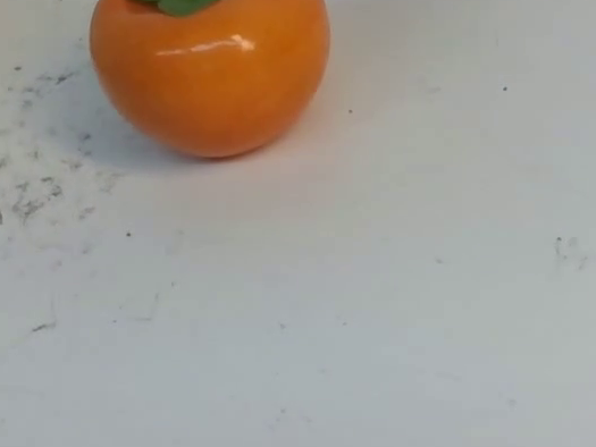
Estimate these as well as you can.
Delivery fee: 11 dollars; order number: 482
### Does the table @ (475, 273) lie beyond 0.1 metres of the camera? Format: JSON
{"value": true}

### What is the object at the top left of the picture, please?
An orange fruit, likely a persimmon

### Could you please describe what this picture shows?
A shiny orange fruit with a green leafy top, which looks like a persimmon, sits on a pale, scuffed surface near the top of the view.

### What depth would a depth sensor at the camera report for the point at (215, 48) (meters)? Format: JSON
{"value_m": 0.363}

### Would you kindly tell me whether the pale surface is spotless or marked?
It is marked with dark scuffs and small specks.

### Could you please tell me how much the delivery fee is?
11 dollars

